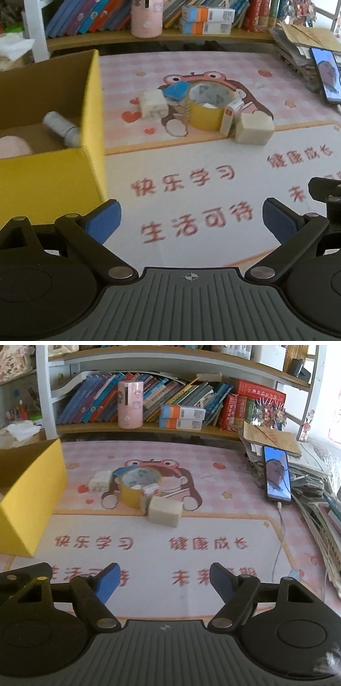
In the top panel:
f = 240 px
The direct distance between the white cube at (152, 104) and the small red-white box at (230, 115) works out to 5.0 in.
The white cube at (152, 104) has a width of 1.8 in.
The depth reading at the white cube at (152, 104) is 15.2 in.
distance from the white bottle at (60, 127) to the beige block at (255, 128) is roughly 11.3 in
